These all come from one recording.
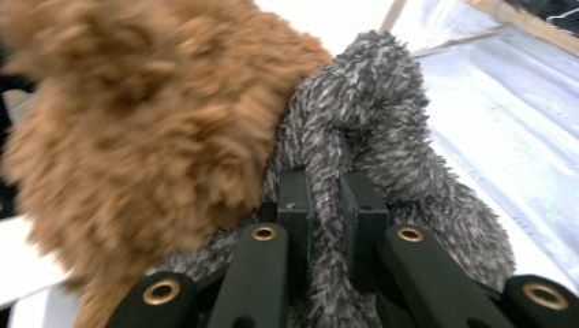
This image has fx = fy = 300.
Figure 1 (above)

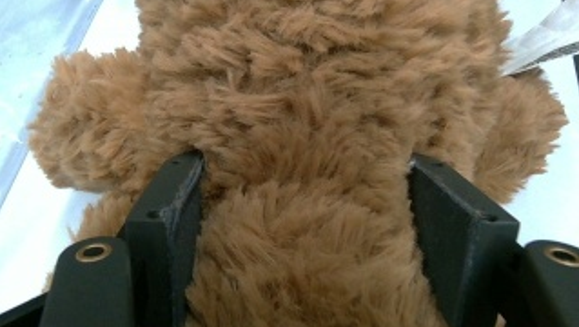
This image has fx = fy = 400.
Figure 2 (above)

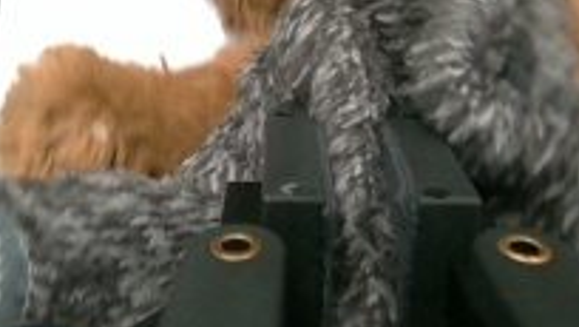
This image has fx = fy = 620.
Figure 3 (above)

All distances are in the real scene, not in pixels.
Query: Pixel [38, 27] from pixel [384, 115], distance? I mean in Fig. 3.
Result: around 200 millimetres
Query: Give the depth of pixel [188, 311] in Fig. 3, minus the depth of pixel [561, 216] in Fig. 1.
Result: -127 millimetres
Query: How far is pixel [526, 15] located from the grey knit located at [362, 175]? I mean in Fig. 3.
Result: around 45 millimetres
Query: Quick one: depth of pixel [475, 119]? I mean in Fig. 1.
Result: around 252 millimetres
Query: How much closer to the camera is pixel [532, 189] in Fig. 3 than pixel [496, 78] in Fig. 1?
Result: 195 millimetres
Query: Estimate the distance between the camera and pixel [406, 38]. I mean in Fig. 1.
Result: around 343 millimetres
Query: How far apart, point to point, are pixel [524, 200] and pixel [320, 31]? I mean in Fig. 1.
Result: around 277 millimetres
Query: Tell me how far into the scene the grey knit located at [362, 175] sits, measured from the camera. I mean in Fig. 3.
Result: around 90 millimetres
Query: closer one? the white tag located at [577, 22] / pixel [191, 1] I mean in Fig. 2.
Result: pixel [191, 1]
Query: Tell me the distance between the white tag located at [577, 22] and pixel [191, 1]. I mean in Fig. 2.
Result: around 153 millimetres
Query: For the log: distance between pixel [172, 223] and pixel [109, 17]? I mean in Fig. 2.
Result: around 241 millimetres
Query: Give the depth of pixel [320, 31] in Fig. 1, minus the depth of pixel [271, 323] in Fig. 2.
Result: 278 millimetres
